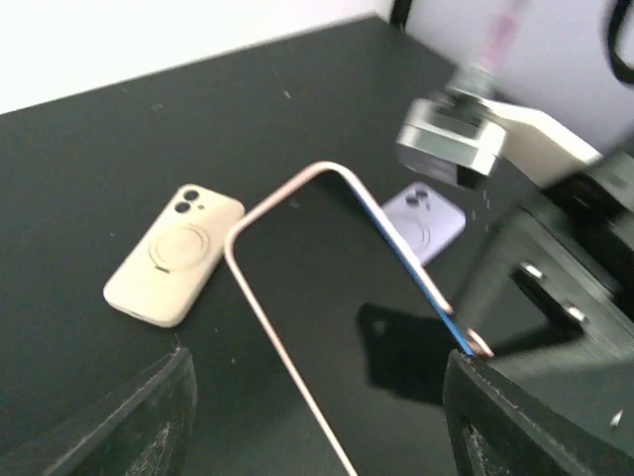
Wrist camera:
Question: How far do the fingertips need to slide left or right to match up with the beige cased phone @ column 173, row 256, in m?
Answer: Left: 0.14 metres.

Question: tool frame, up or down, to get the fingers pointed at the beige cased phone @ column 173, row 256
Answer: Down.

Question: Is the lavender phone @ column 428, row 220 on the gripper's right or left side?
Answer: Right.

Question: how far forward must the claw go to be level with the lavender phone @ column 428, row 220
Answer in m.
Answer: About 0.32 metres.

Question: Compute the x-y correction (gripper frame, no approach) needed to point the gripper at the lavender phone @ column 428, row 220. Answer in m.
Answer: Right: 0.12 metres, down: 0.09 metres.

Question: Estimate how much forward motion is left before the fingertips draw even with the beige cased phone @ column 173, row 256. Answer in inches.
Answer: About 10 inches.

